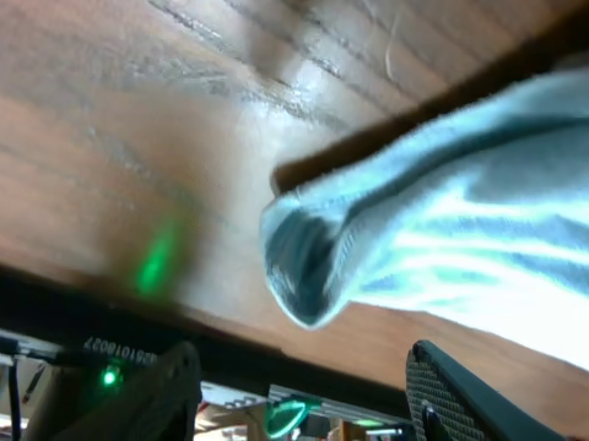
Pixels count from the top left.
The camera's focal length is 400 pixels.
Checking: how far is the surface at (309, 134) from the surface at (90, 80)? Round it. Around 6 cm, point to point.
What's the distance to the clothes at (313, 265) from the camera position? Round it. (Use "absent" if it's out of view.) Looks like 13 cm.
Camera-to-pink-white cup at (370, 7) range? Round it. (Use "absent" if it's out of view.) absent
